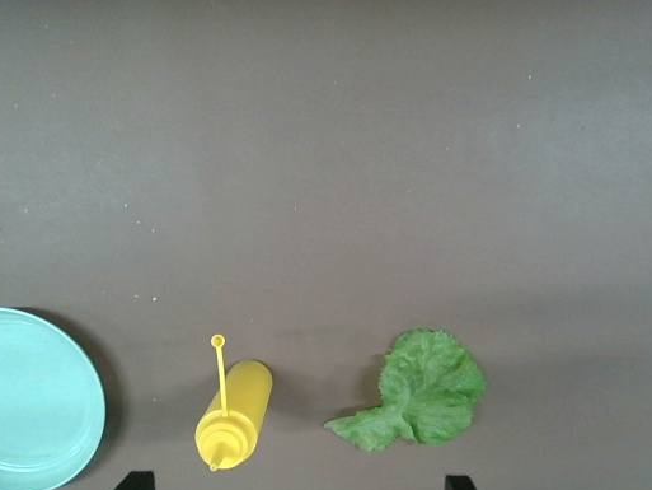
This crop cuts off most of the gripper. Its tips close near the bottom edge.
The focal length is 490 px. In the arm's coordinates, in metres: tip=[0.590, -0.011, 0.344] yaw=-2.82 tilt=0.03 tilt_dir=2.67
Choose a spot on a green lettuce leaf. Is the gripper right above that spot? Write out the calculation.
Green lettuce leaf: at (431, 381)
Where the gripper would land: (315, 317)
Offset right in the picture ≈ 0.119 m
Offset up in the picture ≈ -0.068 m
Picture right, in the arm's axes = (cos(yaw), sin(yaw)) = (cos(-2.82), sin(-2.82)) = (-0.949, -0.316)
Picture up, in the arm's axes = (-sin(yaw), cos(yaw)) = (0.316, -0.949)
Move = offset right × picture right + offset up × picture up = 0.119 × (-0.949, -0.316) + (-0.068) × (0.316, -0.949) = (-0.134, 0.027) m
New position = tip + move = (0.590, -0.011) + (-0.134, 0.027) = (0.456, 0.016) m
Distance to move = √((-0.134)² + 0.027²) = 0.137 m
Lined up (within 0.02 m)? 0.137 ≥ 0.02, so no
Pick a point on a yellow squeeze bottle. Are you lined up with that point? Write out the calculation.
Yellow squeeze bottle: at (228, 430)
Where the gripper would land: (315, 317)
Offset right in the picture ≈ -0.065 m
Offset up in the picture ≈ -0.060 m
Picture right, in the arm's axes = (cos(yaw), sin(yaw)) = (cos(-2.82), sin(-2.82)) = (-0.949, -0.316)
Picture up, in the arm's axes = (-sin(yaw), cos(yaw)) = (0.316, -0.949)
Move = offset right × picture right + offset up × picture up = -0.065 × (-0.949, -0.316) + (-0.060) × (0.316, -0.949) = (0.043, 0.077) m
New position = tip + move = (0.590, -0.011) + (0.043, 0.077) = (0.633, 0.066) m
Distance to move = √(0.043² + 0.077²) = 0.088 m
Lined up (within 0.02 m)? 0.088 ≥ 0.02, so no
